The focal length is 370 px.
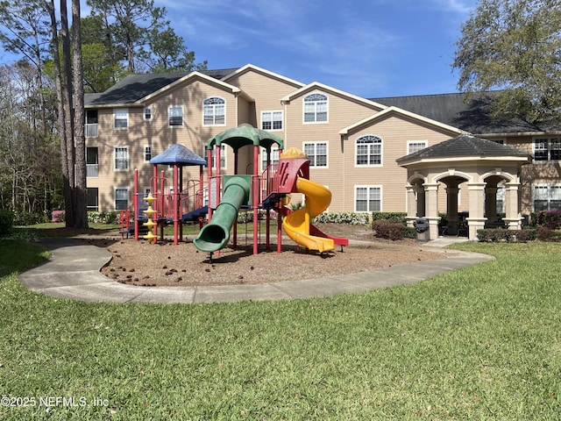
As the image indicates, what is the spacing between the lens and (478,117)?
26.6 metres

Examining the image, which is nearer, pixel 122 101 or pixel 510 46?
pixel 510 46

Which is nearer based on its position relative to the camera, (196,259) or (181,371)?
(181,371)

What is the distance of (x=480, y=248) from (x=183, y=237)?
12.6m

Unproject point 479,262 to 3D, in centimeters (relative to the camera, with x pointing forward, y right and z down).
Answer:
(1044, 560, 147)

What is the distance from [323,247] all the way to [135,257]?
5.59 meters

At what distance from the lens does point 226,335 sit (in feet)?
15.0

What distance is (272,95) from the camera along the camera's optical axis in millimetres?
28062

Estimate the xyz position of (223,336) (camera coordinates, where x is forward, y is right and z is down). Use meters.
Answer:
(4.53, -0.70, 1.53)

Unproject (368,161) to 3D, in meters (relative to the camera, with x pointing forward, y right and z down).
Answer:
(25.47, 6.04, -3.34)

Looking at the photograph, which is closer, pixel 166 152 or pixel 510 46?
pixel 166 152

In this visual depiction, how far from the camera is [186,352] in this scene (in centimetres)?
407

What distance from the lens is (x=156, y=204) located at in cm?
1480

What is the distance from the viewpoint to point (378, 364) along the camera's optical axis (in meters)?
3.78

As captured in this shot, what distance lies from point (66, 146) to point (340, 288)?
2136cm

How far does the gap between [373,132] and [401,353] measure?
22.8 meters

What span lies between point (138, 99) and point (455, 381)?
30.5 metres

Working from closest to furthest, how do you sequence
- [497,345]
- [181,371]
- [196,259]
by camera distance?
[181,371] → [497,345] → [196,259]

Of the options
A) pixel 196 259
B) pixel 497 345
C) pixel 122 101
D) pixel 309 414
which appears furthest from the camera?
pixel 122 101

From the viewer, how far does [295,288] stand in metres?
7.18

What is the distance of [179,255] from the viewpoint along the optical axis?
1120cm

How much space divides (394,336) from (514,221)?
598 inches

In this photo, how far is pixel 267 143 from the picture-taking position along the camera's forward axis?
13.3 metres
